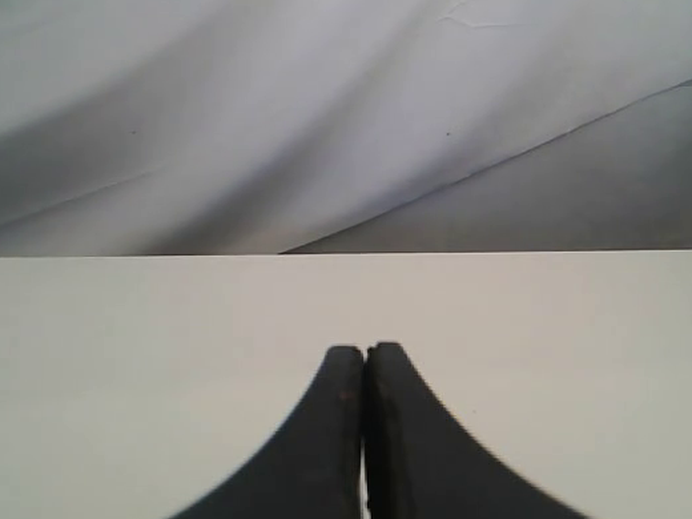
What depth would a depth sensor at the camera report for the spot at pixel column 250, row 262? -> 27.2 inches.
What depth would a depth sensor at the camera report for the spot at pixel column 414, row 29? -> 34.2 inches.
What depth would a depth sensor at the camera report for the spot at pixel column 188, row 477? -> 16.2 inches.
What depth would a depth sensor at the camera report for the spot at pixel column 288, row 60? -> 34.4 inches.
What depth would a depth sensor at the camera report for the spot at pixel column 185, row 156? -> 36.0 inches.
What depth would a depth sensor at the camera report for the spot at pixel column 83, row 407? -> 18.7 inches.
